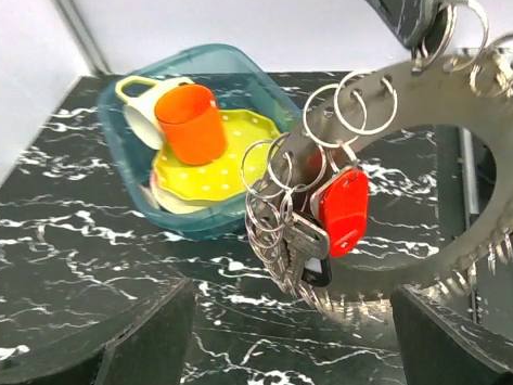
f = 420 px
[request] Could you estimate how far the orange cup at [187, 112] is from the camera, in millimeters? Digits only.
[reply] 618
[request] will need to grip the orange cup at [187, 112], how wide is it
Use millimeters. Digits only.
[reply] 80
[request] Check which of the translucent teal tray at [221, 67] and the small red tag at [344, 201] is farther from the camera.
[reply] translucent teal tray
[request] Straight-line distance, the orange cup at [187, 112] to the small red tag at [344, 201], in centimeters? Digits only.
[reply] 52.1
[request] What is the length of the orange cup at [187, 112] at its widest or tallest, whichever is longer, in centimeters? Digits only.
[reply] 11.5
